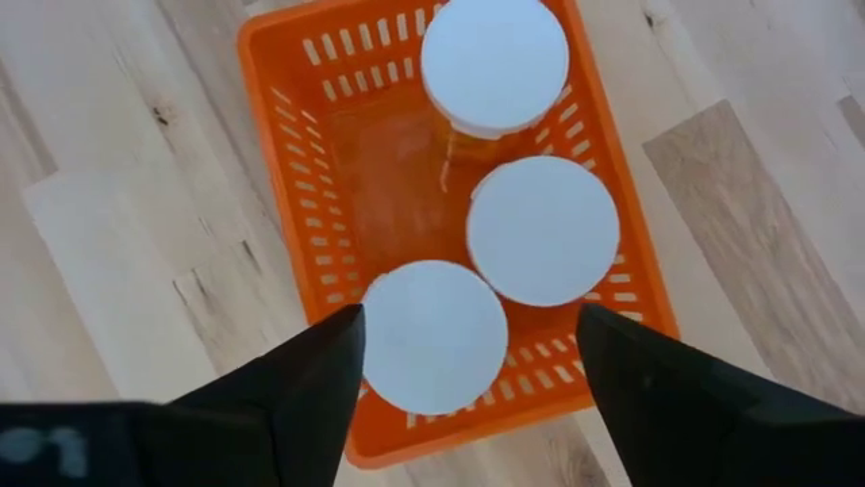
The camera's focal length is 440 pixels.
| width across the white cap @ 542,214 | 44 mm. |
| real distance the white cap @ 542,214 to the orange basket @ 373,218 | 91 mm. |
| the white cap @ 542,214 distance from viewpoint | 130 mm. |
